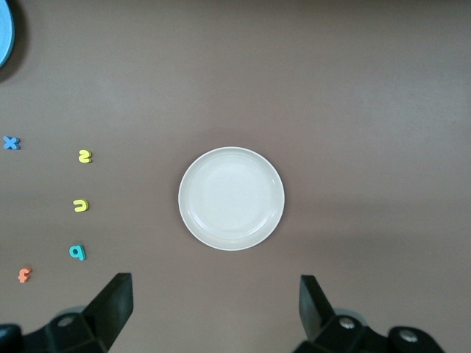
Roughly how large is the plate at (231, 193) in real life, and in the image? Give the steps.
Real size ≈ 19.9 cm
Opposite edges: (194, 235), (268, 161)
Size in the image = √((268 - 194)² + (235 - 161)²) = 105 px
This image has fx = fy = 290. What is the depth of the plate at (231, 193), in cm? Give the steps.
Distance from the camera = focal length × real size / size in the image = 290 × 19.9 / 105 = 55.0 cm
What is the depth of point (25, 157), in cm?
55.1
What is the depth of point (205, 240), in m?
0.550
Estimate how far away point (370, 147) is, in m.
0.540
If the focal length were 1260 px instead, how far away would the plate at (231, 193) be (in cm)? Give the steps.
Distance from the camera = focal length × real size / size in the image = 1260 × 19.9 / 105 = 238.8 cm
